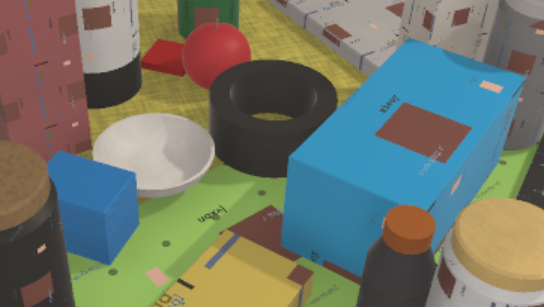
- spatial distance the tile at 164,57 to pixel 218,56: 91 mm
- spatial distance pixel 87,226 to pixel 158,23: 362 mm
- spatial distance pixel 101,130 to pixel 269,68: 164 mm
